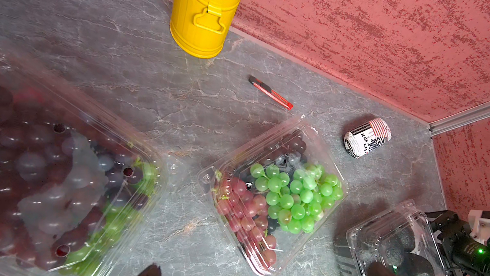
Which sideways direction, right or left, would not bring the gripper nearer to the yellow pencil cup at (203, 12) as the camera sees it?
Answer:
Right
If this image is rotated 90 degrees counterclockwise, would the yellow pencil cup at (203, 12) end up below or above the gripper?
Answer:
Below
